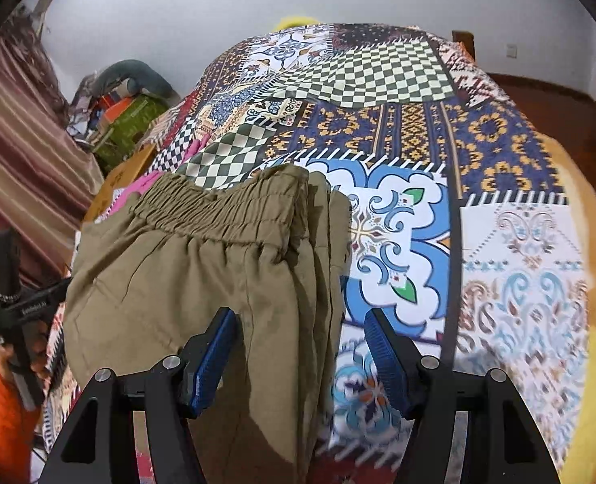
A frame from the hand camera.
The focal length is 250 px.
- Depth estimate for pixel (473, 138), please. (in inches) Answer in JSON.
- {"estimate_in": 6.7}
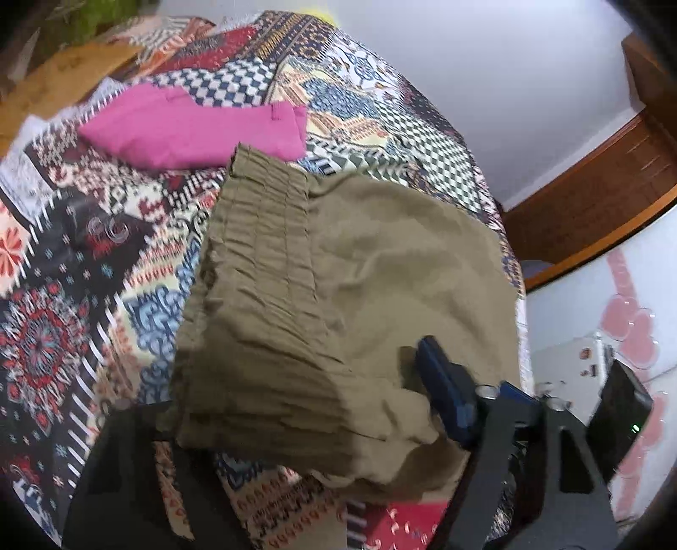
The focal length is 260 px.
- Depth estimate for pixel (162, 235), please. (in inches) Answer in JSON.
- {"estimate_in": 4.8}
